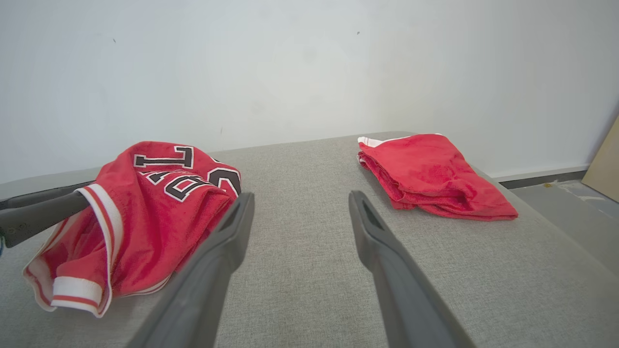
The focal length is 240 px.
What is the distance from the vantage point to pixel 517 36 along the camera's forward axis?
59.2 centimetres

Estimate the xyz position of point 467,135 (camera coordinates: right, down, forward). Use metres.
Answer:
(0.486, -0.169, 0.723)

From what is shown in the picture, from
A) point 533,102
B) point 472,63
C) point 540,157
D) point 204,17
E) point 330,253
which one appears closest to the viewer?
point 330,253

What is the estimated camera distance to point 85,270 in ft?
0.626

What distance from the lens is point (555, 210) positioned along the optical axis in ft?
2.304

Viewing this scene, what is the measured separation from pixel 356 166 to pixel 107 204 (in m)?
0.316

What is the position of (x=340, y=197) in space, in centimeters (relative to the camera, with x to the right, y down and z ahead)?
(4.0, 0.9, 31.8)

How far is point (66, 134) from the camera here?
60.5 centimetres

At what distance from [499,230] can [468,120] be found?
0.567 m

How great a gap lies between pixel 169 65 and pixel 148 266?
538 mm

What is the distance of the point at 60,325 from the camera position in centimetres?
20.2

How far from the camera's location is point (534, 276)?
217mm

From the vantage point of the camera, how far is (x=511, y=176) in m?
0.806

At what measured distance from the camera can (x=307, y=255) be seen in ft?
0.808

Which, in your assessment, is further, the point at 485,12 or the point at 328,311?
the point at 485,12

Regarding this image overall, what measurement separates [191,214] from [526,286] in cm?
32.2

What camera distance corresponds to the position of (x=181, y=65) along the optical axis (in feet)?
1.831

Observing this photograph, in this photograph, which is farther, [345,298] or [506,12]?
[506,12]

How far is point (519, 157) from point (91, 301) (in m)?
1.095

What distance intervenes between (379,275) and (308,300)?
155 millimetres

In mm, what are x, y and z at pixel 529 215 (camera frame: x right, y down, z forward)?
(272, 32, 283)

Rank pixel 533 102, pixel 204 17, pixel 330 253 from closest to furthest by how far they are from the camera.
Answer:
pixel 330 253
pixel 204 17
pixel 533 102

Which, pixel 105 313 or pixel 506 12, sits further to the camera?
pixel 506 12
